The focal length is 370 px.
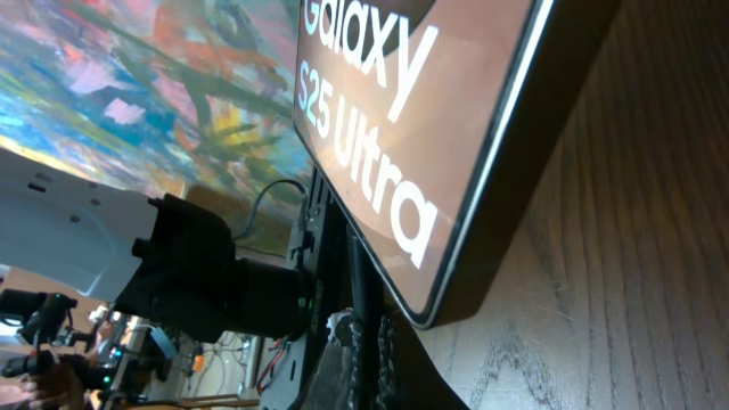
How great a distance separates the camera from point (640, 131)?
0.175 metres

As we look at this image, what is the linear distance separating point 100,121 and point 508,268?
131.0 centimetres

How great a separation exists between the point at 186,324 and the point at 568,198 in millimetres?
265

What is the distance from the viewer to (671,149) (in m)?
0.162

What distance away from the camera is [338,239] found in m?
0.353

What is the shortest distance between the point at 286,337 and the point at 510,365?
193mm

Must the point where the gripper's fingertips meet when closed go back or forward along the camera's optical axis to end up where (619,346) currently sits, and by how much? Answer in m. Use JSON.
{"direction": "forward", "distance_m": 0.059}

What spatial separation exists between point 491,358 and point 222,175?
132.7cm

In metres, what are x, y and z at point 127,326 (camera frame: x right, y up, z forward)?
(-0.780, -0.408, 1.220)

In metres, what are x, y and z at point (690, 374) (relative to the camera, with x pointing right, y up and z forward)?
(0.120, -0.062, 0.134)

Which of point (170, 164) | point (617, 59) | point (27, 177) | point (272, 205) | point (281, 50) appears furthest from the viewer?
point (272, 205)

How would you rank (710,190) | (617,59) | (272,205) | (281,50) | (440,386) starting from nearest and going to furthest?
(440,386), (710,190), (617,59), (281,50), (272,205)

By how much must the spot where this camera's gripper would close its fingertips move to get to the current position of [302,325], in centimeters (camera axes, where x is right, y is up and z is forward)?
(-5.0, -6.9, 22.0)

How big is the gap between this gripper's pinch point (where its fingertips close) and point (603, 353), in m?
0.125

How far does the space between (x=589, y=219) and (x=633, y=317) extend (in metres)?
0.049

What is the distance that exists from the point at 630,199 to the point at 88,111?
4.391 ft

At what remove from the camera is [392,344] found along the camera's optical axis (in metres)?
0.076

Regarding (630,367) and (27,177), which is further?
(27,177)

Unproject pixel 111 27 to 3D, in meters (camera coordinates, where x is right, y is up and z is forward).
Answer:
(-0.548, 0.385, 0.801)

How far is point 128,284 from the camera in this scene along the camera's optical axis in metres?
0.243

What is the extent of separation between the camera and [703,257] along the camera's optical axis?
0.141 metres

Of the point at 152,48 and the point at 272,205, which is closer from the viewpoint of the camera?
the point at 152,48

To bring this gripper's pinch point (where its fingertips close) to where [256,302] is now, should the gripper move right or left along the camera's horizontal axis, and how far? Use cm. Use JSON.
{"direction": "left", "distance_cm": 8.5}

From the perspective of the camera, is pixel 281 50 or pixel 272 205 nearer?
pixel 281 50

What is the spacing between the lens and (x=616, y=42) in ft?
0.653

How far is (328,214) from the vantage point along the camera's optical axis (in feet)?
1.166

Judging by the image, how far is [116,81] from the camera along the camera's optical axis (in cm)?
95.6
